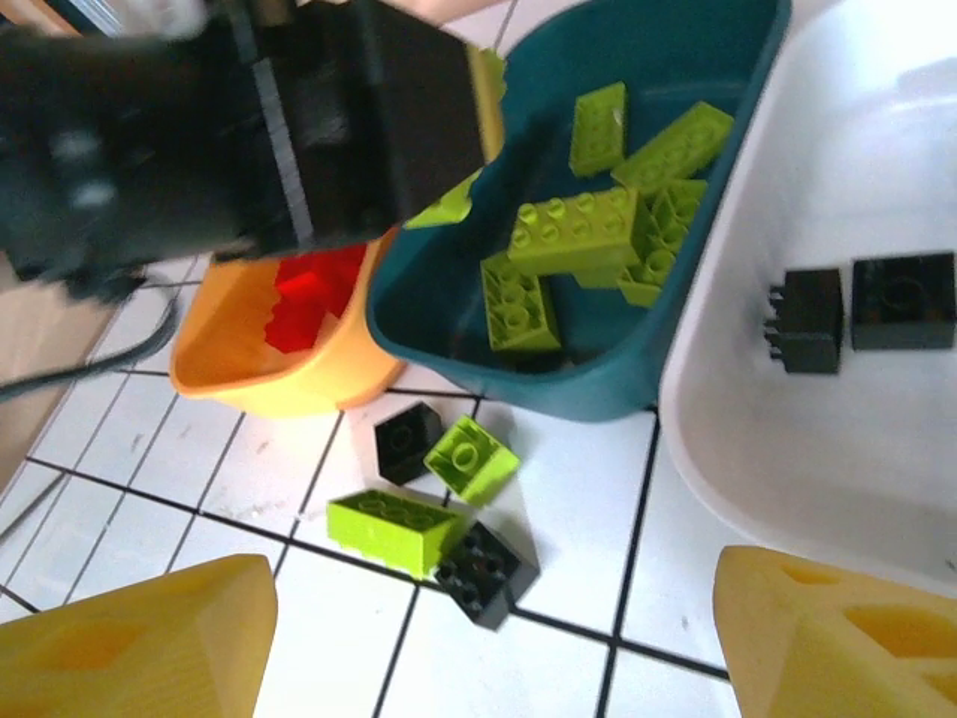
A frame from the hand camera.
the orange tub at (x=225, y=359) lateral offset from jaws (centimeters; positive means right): -18.0
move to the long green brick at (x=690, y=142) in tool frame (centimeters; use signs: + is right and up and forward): 11.2, 3.8, 27.1
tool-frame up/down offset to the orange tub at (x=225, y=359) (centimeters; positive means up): -10.8
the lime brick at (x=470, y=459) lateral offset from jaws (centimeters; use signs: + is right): -0.7
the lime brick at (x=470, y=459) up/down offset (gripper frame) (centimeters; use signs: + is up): -9.9
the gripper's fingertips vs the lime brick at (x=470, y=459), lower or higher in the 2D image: lower
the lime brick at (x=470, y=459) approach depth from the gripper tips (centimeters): 17.2
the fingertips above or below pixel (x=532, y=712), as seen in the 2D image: above
